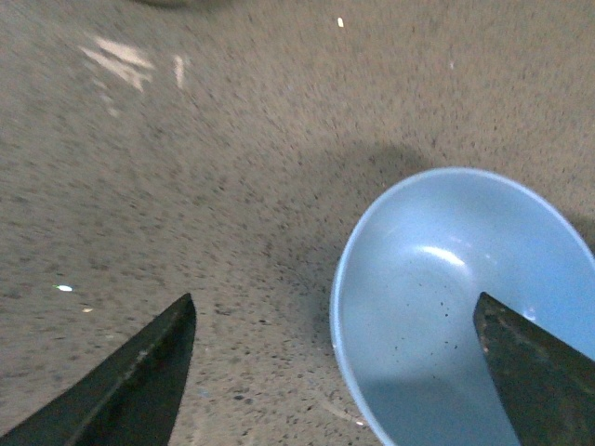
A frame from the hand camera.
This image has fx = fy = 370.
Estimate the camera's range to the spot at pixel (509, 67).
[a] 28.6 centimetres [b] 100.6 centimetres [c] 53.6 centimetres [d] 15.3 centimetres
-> a
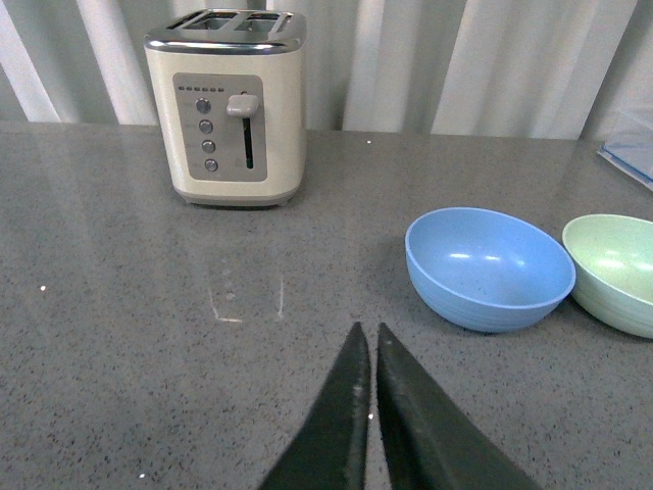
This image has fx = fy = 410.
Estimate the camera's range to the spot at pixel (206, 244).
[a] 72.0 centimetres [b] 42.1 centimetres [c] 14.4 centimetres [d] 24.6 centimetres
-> b
